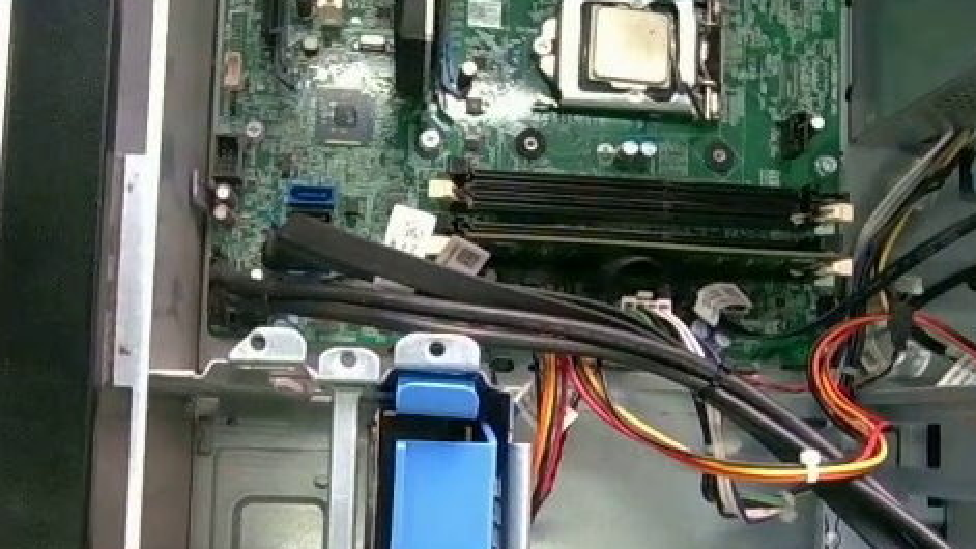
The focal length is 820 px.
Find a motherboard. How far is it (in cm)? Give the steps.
Position in the image: (570, 79)
Endpoints: (216, 101), (842, 101)
Span in the image = 842 - 216 = 626 px
True span ≈ 24.5 cm
Distance = focal length · true span / span in the image = 820 · 24.5 / 626 = 32.1 cm
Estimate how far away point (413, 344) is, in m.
0.17
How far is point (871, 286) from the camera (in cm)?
30.6
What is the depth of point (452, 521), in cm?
16.6
